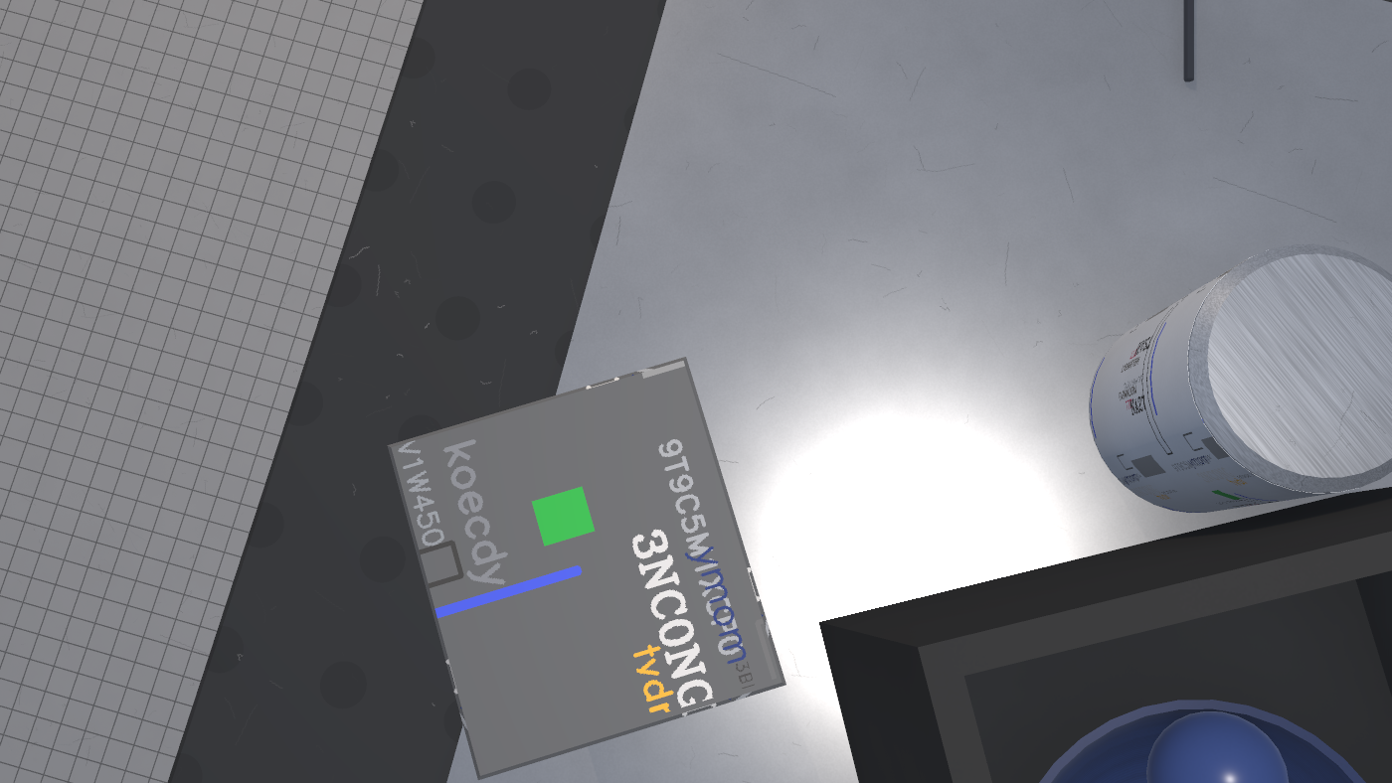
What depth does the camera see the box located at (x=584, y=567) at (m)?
0.280m.
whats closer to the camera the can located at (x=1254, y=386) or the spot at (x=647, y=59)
The can located at (x=1254, y=386).
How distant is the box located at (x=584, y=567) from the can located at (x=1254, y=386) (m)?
0.219m.
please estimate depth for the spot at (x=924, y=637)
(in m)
0.295m.
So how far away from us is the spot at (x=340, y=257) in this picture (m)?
0.512m.
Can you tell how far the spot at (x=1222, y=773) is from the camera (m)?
0.418m.
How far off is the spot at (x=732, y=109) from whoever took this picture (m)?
0.518m.
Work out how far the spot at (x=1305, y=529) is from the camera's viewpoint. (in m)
0.349m.
